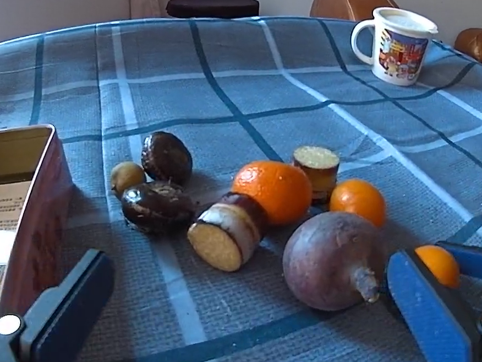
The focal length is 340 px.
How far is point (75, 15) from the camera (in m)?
1.59
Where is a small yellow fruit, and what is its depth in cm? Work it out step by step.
Location: (127, 175)
Endpoints: (110, 184), (141, 167)
Apparent size = √((141 - 110)² + (184 - 167)²) = 35 px
Physical size ≈ 2.3 cm
Distance from the camera = focal length · physical size / apparent size = 340 · 2.3 / 35 = 22.3 cm
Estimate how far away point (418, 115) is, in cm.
38.0
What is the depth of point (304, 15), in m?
2.40
